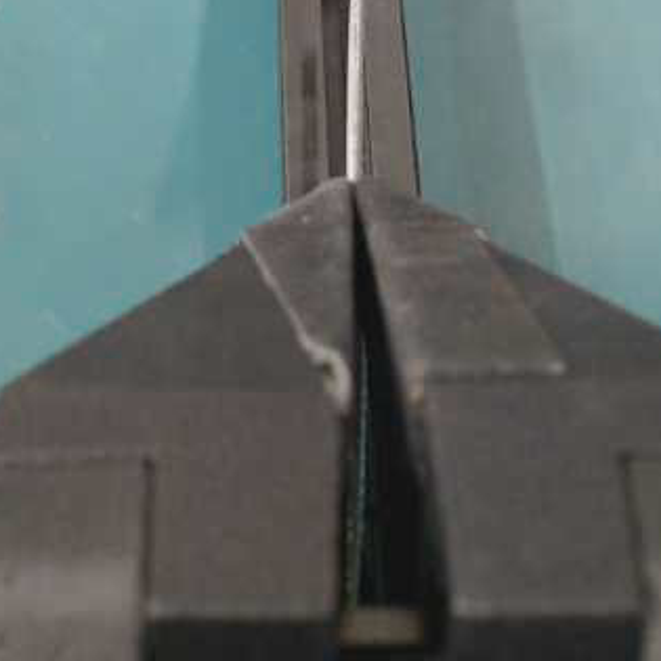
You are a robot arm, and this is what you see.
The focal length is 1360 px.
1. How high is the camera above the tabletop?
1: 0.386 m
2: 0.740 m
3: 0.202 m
3: 0.202 m
